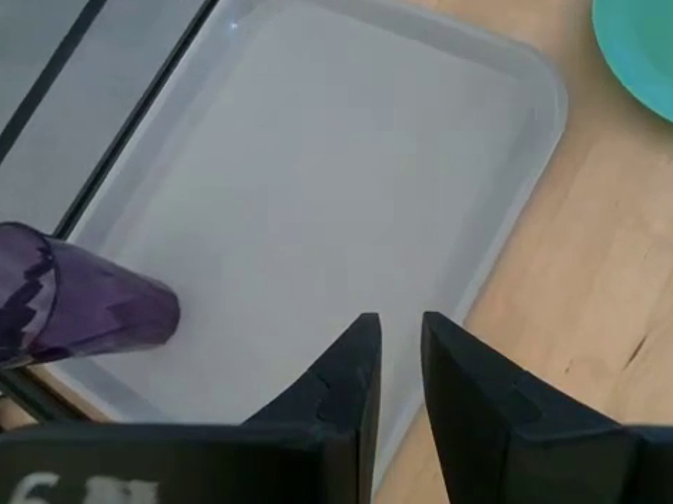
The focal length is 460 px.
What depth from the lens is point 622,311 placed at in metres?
0.354

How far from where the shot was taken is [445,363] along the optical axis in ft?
0.268

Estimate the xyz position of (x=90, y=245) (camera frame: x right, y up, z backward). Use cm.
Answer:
(-24.2, 0.6, -46.0)

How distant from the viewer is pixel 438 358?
0.086m

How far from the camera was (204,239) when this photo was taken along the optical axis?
44.4 centimetres

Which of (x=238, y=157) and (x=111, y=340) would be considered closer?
(x=111, y=340)

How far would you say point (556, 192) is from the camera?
15.08 inches

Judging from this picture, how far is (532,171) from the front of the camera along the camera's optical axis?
1.230ft

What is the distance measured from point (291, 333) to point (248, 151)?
0.182 metres

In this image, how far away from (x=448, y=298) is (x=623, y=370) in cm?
14.4

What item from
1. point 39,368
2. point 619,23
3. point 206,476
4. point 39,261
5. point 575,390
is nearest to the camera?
point 206,476

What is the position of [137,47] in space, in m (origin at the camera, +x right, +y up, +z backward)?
(-0.703, 0.725, -1.650)

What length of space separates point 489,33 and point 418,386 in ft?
1.041

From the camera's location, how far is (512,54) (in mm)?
405

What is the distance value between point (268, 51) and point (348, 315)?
0.923 ft

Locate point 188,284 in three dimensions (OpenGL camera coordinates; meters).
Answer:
(-0.139, -0.030, -0.438)

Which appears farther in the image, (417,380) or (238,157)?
(238,157)

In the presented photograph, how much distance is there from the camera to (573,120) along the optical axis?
0.392m

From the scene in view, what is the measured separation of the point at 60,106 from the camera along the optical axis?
5.484ft

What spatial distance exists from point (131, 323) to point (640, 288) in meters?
0.402

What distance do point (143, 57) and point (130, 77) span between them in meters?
0.084

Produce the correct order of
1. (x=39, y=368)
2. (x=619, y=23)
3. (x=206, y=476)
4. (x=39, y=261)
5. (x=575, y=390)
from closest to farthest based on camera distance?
(x=206, y=476)
(x=39, y=261)
(x=575, y=390)
(x=619, y=23)
(x=39, y=368)

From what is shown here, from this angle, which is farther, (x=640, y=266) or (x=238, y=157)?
(x=238, y=157)
